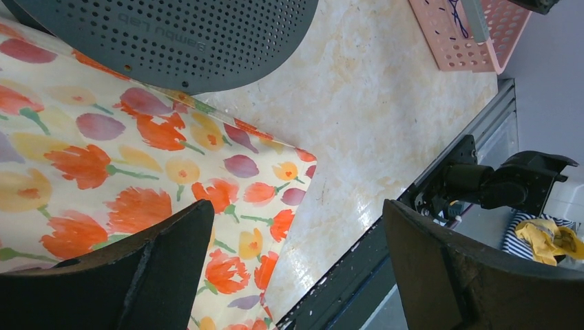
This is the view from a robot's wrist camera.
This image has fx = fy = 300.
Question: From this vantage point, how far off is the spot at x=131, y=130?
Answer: approximately 206 millimeters

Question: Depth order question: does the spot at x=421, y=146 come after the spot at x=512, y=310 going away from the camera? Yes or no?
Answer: yes

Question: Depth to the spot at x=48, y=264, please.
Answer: approximately 185 millimeters

